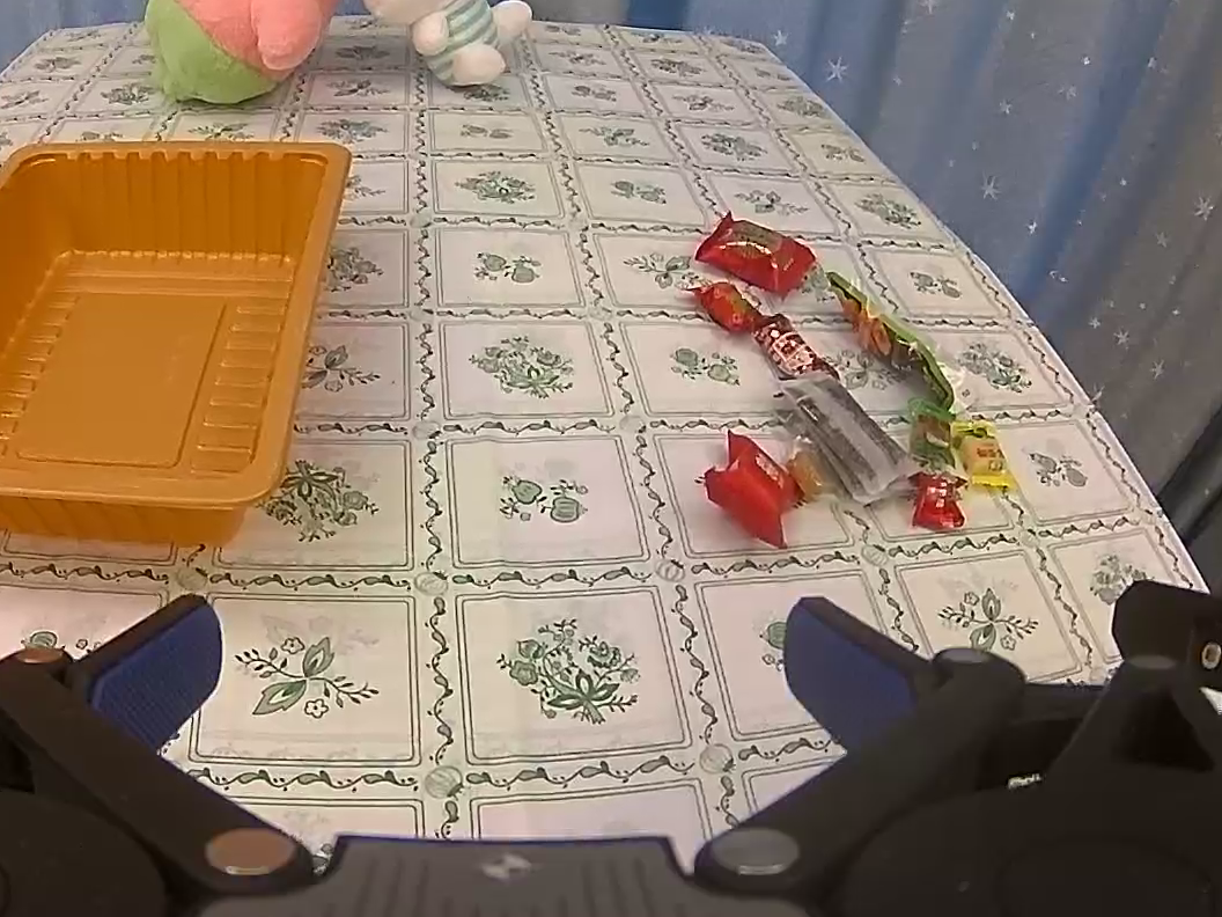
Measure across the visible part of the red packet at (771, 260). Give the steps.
Actual size ≈ 6.5 cm
Endpoints: (711, 233), (804, 276)
Apparent size = √((804 - 711)² + (276 - 233)²) = 102 px
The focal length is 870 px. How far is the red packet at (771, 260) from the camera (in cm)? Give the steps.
Distance from the camera = focal length × actual size / apparent size = 870 × 6.5 / 102 = 55.4 cm
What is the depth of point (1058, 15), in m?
0.79
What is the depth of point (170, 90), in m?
0.63
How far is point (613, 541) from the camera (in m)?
0.37
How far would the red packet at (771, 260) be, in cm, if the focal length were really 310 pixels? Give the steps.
Distance from the camera = focal length × actual size / apparent size = 310 × 6.5 / 102 = 19.8 cm
